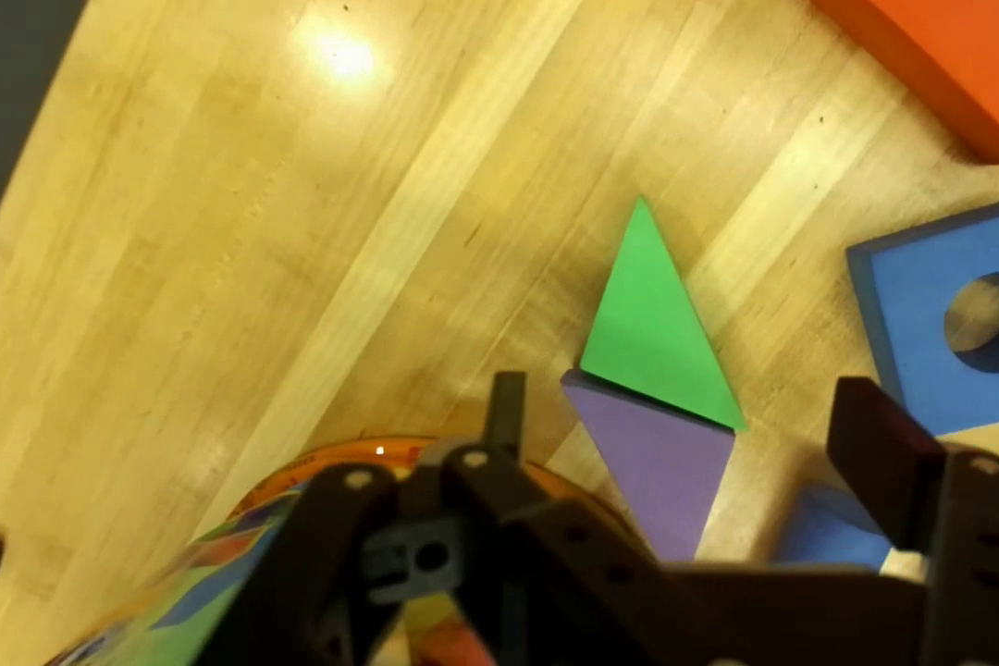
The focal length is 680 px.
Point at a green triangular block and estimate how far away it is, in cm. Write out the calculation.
Pixel: (659, 337)
Opposite edges: (580, 364), (694, 313)
Size in the image = √((694 − 580)² + (364 − 313)²) = 125 px
Real size ≈ 5.2 cm
Distance = focal length × real size ÷ size in the image = 680 × 5.2 ÷ 125 = 28.3 cm
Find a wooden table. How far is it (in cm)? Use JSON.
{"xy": [412, 185], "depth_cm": 31.7}
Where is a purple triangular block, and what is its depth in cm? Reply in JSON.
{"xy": [664, 472], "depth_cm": 29.1}
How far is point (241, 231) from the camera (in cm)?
33.6
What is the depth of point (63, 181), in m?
0.348
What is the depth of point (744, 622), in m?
0.085
